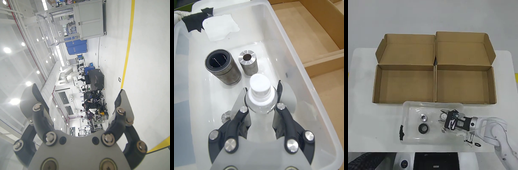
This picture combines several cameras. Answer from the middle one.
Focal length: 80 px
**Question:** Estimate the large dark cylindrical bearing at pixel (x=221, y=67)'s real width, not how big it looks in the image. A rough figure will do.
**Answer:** 5 cm

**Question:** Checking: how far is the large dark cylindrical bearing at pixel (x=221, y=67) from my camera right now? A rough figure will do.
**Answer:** 15 cm

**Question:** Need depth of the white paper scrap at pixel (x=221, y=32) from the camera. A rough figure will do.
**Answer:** 20 cm

